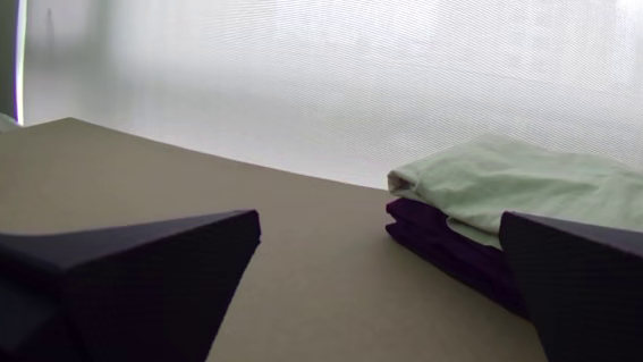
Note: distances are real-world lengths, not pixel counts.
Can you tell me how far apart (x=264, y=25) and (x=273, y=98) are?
131 millimetres

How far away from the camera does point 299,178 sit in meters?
0.607

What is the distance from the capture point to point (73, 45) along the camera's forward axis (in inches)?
33.45

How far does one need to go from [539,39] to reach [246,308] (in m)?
0.544

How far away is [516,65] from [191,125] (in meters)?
0.621

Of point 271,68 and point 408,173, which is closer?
point 408,173

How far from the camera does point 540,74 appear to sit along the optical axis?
518mm

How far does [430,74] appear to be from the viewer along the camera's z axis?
579 mm

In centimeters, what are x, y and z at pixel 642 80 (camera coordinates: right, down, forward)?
(51.4, -14.7, 45.6)

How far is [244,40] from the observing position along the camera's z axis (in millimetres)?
671

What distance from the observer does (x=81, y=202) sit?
44.3cm

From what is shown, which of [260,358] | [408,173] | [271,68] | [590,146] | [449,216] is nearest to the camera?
[260,358]

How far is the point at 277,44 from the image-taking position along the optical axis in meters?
0.651

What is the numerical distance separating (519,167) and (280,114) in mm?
446

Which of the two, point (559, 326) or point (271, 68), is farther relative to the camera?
point (271, 68)

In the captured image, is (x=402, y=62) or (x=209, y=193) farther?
(x=402, y=62)

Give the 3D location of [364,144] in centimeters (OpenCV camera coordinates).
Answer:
(7.2, -6.1, 65.1)

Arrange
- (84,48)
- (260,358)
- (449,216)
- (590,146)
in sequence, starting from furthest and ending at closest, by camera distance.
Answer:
1. (84,48)
2. (590,146)
3. (449,216)
4. (260,358)

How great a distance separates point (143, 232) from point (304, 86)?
0.609 m

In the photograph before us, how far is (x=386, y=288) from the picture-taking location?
0.346 meters

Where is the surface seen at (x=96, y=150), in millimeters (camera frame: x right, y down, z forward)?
(-425, -41, 646)

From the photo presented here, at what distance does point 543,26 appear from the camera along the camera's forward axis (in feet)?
1.618

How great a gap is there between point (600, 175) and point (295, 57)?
51.5 cm
